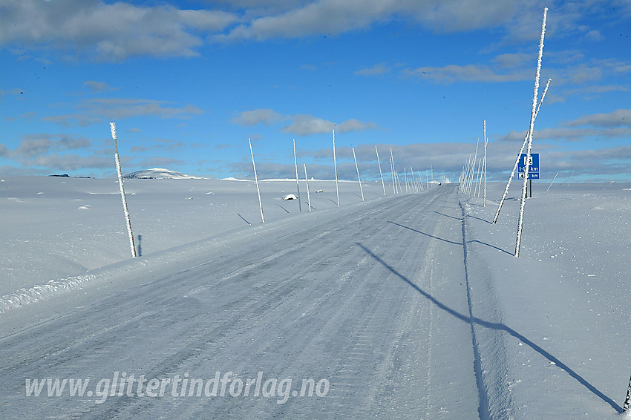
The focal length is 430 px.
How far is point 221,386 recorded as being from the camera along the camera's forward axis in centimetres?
454

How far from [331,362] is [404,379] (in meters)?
0.89

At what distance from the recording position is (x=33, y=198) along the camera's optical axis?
4394cm

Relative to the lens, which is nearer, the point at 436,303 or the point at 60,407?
the point at 60,407

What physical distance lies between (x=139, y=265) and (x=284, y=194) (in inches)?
2611

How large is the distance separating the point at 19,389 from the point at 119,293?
419cm

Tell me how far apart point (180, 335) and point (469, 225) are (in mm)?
17022

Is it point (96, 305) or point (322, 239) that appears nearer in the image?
point (96, 305)

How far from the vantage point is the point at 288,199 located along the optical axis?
156ft

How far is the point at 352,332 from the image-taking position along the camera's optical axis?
6141mm

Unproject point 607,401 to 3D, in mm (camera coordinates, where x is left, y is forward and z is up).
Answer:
(-2644, 3896, -1737)

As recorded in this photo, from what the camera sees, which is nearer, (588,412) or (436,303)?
(588,412)

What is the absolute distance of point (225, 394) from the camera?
4.40m

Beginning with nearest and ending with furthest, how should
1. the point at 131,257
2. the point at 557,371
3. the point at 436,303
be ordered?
the point at 557,371 < the point at 436,303 < the point at 131,257

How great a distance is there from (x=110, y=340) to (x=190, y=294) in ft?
7.97

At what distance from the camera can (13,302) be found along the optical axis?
7.98 meters

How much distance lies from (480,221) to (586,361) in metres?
17.9

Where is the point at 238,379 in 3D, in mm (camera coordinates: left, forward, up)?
(837, 4691, -1848)

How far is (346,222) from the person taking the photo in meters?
22.9

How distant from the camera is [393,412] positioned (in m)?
4.09

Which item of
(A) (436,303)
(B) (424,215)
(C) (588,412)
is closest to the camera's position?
(C) (588,412)

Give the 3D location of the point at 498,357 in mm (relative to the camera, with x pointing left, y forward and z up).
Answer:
(-2152, 5062, -1733)

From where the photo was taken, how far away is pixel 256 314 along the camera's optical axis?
6.98m
